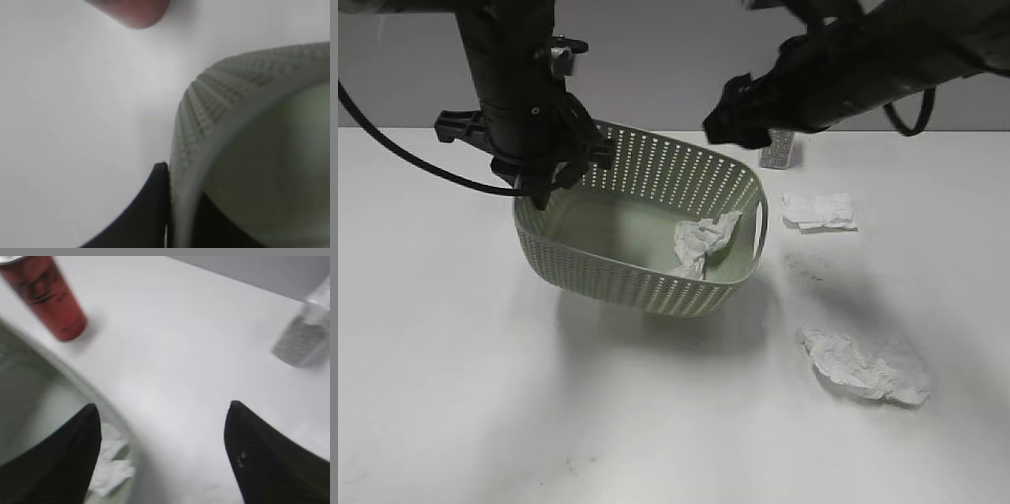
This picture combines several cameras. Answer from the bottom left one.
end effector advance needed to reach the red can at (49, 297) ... 0.168 meters
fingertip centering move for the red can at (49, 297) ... left 0.111 meters / up 0.034 meters
